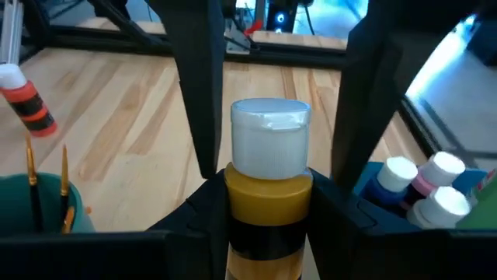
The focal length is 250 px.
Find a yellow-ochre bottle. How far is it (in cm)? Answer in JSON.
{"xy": [268, 177], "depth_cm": 8.0}
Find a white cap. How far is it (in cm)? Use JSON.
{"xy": [269, 120], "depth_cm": 7.4}
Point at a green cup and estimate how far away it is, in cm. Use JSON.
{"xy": [16, 214], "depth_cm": 17.7}
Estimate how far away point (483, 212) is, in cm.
23.0
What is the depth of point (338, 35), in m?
2.795
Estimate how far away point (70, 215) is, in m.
0.124
